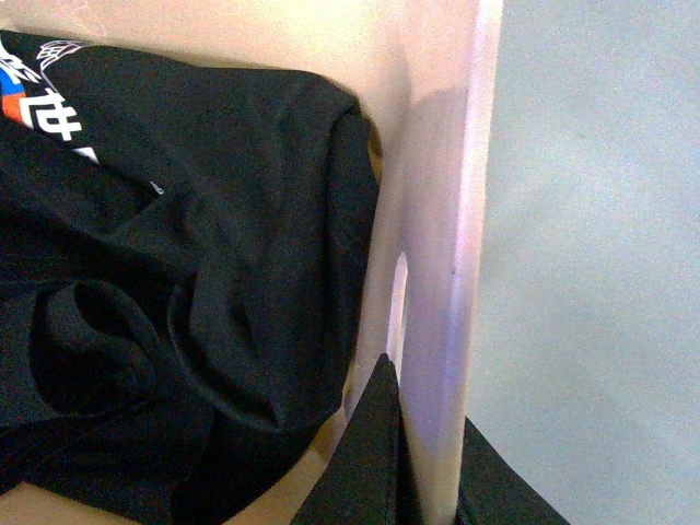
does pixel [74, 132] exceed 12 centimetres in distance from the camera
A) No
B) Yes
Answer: B)
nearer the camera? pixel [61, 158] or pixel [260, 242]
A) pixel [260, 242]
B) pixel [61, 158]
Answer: A)
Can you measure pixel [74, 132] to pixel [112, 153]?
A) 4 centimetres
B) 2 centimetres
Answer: B)
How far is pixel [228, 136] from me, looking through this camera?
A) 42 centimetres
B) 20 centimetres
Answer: B)
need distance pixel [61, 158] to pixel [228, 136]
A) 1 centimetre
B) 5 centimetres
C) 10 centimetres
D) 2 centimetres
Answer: C)
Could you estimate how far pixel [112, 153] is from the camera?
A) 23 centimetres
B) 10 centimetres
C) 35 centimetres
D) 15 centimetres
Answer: A)
